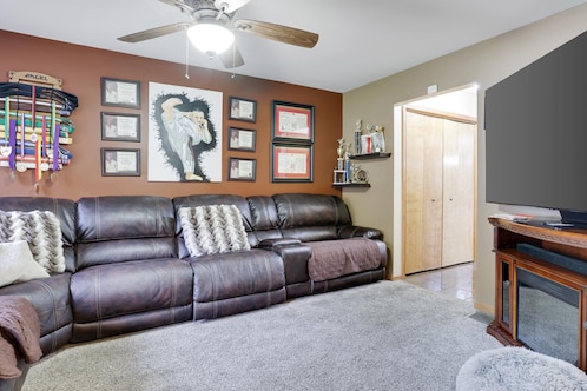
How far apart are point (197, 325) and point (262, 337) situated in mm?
583

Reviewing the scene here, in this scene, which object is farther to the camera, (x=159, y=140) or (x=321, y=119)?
(x=321, y=119)

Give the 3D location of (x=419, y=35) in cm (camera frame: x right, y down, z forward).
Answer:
(112, -142, 278)

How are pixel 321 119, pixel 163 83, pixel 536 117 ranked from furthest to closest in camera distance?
pixel 321 119
pixel 163 83
pixel 536 117

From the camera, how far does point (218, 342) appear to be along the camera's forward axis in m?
2.42

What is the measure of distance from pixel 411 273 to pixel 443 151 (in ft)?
5.56

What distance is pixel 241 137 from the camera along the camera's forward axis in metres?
4.05

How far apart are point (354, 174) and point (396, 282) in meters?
1.50

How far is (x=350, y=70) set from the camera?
3.73m

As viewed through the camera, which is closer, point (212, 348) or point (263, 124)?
point (212, 348)

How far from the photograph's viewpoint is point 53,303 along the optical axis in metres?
2.27

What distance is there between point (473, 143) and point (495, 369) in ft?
12.1

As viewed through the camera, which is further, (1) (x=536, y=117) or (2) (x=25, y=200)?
(2) (x=25, y=200)

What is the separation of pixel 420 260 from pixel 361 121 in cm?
200

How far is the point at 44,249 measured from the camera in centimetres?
265

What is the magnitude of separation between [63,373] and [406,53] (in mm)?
3672

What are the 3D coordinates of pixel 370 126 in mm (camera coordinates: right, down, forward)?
(1034, -913, 4223)

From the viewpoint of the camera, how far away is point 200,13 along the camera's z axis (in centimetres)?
201

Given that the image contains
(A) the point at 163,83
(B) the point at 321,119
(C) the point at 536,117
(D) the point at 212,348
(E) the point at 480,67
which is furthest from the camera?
(B) the point at 321,119

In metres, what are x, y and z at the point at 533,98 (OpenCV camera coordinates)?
(1.57, -0.63, 1.98)

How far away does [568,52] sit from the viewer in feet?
5.48

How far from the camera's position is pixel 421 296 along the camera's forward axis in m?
3.24

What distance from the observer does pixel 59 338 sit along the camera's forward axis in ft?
7.62
